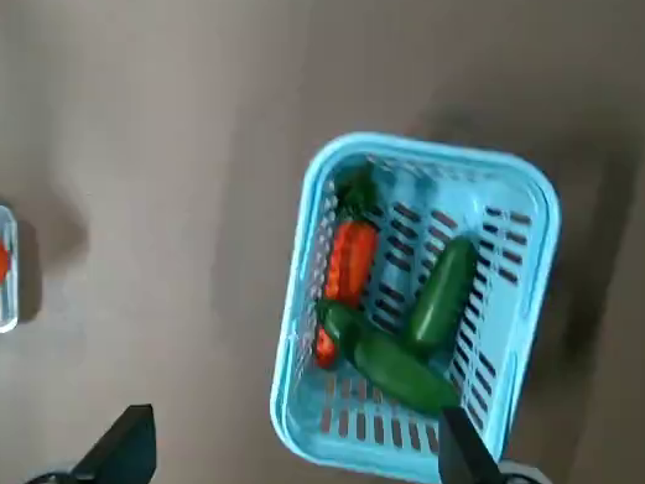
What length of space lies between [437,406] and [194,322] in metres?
0.28

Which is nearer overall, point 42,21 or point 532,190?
point 532,190

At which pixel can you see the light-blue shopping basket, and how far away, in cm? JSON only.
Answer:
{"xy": [300, 301], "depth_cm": 40.0}

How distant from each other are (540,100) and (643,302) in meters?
0.25

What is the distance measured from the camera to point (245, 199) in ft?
1.74

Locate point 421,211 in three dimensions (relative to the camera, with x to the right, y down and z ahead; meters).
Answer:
(0.108, -0.034, 0.521)

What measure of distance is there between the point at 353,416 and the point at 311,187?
232 mm

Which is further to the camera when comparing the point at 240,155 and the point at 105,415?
the point at 105,415

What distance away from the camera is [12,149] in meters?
0.54

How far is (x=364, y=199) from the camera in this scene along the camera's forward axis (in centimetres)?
50.3

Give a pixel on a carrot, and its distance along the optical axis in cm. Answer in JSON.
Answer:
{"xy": [348, 267], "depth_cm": 49.6}

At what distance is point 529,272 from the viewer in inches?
15.06

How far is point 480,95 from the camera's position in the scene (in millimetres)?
499

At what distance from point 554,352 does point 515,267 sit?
0.623ft

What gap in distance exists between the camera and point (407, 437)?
0.44 metres

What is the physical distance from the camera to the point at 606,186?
50.4cm

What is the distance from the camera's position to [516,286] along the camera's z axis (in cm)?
39.9

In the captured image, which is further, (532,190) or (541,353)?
(541,353)

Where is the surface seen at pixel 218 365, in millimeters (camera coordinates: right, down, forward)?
(-122, 145, 561)
